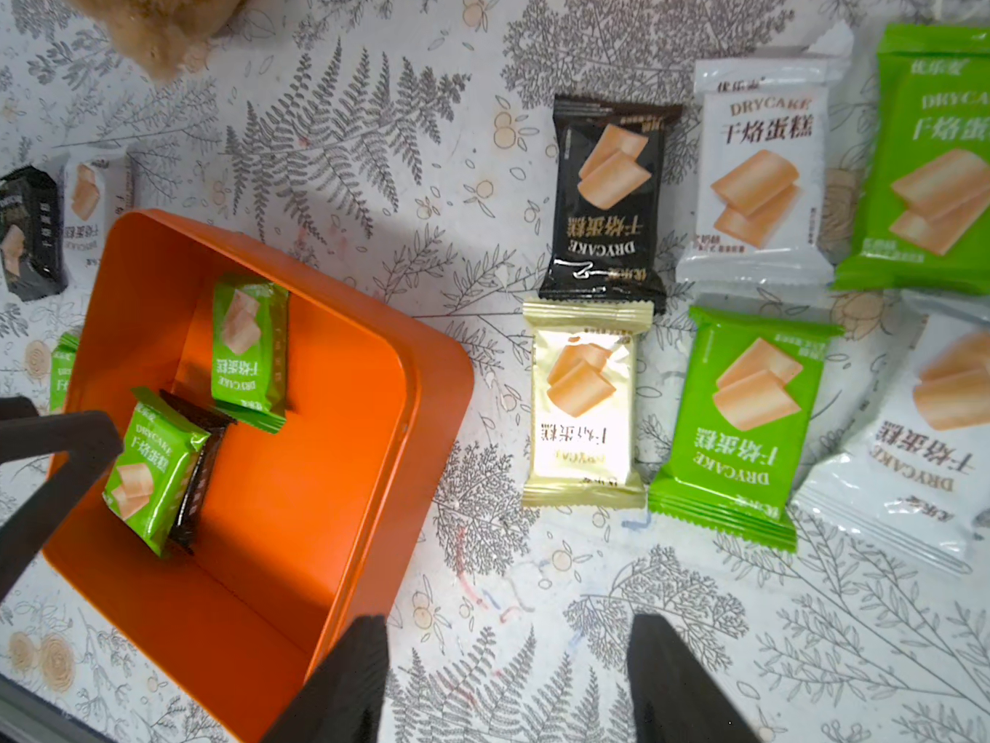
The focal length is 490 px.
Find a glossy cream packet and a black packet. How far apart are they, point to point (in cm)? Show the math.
Glossy cream packet: at (584, 334), depth ≈ 20.1 cm
Black packet: at (604, 240), depth ≈ 20.1 cm
Difference across the image ≈ 3.7 cm
Depth difference = 20.1 − 20.1 = 0.0 cm
Distance = √(difference across the image² + depth difference²) = √(3.7² + 0.0²) = 3.7 cm
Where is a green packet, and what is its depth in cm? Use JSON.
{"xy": [967, 79], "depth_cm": 16.2}
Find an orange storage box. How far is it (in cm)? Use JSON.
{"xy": [318, 501], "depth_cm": 26.9}
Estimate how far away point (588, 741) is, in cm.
22.2
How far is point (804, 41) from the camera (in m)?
0.191
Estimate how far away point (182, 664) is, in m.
0.239
